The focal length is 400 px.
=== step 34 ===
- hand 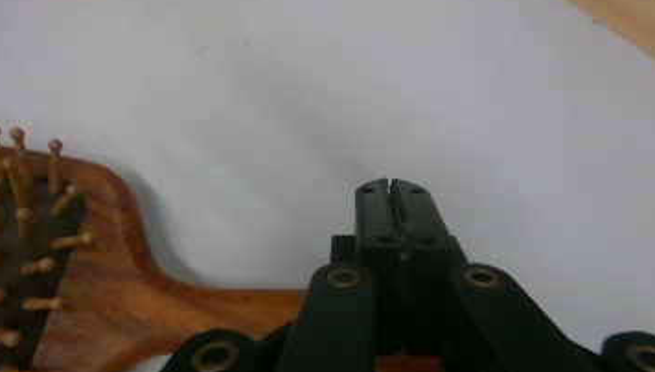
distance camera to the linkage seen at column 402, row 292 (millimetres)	75
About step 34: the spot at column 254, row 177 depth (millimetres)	140
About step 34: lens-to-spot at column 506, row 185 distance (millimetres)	150
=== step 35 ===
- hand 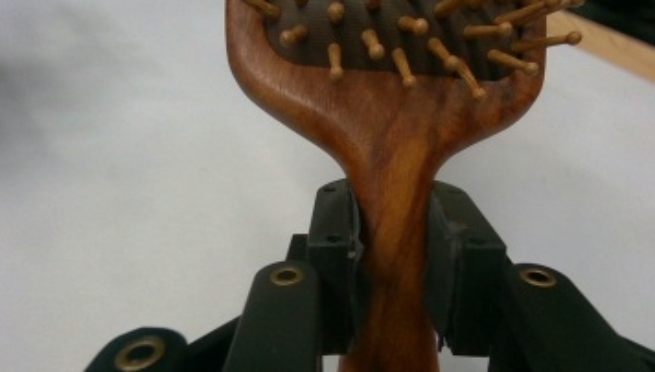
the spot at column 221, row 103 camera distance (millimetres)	300
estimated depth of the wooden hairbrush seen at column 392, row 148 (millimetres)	80
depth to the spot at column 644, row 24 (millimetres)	1471
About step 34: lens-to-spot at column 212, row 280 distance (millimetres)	124
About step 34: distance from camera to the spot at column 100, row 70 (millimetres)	150
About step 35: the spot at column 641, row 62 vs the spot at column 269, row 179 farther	spot at column 641, row 62
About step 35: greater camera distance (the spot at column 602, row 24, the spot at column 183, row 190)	spot at column 602, row 24
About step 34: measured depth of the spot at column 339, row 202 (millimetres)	139
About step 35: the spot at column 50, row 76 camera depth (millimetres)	325
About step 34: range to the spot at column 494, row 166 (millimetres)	152
